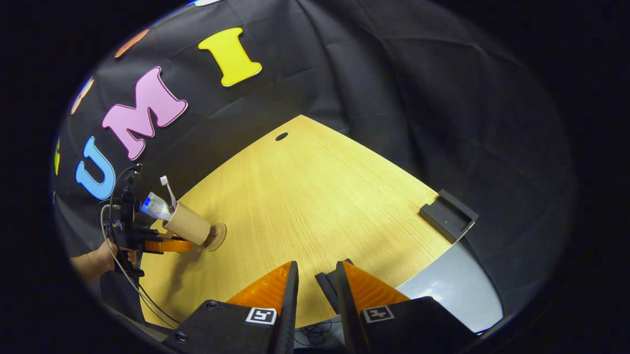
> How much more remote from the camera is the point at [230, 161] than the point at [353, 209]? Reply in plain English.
Relative to the point at [353, 209], the point at [230, 161] is further back by 0.410 m.
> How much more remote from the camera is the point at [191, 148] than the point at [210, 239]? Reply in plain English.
Relative to the point at [210, 239], the point at [191, 148] is further back by 0.223 m.
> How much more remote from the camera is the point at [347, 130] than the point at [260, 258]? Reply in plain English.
Relative to the point at [260, 258], the point at [347, 130] is further back by 0.432 m.
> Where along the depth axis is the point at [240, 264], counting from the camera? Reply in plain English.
The point at [240, 264] lies at roughly 0.271 m from the camera.
